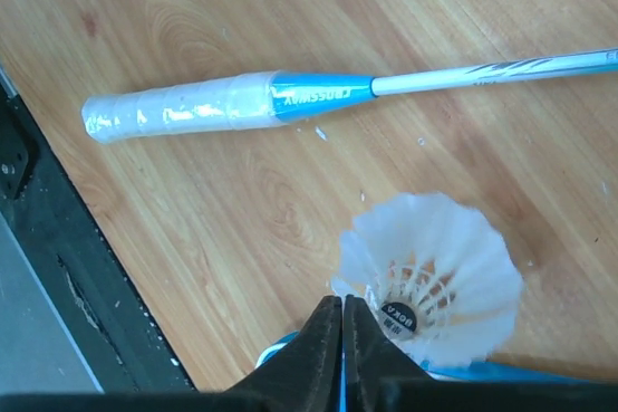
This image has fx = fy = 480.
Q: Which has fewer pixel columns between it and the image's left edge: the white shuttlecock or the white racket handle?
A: the white racket handle
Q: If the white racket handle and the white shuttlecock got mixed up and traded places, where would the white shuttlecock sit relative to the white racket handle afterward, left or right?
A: left
